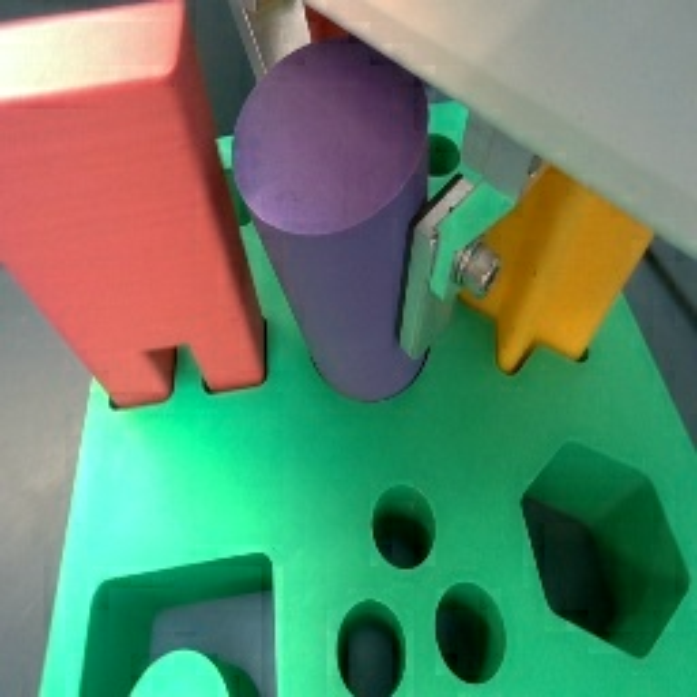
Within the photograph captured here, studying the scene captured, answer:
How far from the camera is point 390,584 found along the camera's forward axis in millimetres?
136

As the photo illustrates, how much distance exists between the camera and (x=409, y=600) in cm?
13.3

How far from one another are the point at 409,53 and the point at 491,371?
113 mm

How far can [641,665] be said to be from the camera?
123mm

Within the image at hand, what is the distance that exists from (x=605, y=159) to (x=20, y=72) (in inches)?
4.53

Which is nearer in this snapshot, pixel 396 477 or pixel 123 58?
pixel 123 58

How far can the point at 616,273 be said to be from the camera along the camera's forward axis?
13.1 cm

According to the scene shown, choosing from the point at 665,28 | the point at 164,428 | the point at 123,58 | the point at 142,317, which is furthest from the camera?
the point at 164,428

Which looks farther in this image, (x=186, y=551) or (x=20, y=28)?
(x=186, y=551)

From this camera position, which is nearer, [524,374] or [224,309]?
[224,309]

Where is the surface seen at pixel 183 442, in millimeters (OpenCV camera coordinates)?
(-59, 27, 160)

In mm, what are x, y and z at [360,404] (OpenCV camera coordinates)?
(8, 16, 163)

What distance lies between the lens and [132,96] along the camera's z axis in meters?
0.091

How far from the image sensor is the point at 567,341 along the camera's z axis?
0.161m

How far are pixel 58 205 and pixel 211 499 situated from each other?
0.084 metres

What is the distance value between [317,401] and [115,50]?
0.342 feet

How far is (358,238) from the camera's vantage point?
0.321 feet

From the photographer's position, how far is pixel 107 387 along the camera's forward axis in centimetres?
16.0

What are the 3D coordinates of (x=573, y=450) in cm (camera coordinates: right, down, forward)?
(8.6, 2.8, 15.6)

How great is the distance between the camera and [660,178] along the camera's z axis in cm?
5.8

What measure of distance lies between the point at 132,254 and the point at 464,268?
9.1 centimetres

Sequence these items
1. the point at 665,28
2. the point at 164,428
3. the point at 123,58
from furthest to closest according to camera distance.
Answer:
the point at 164,428 → the point at 123,58 → the point at 665,28

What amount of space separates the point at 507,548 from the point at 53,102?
0.154m
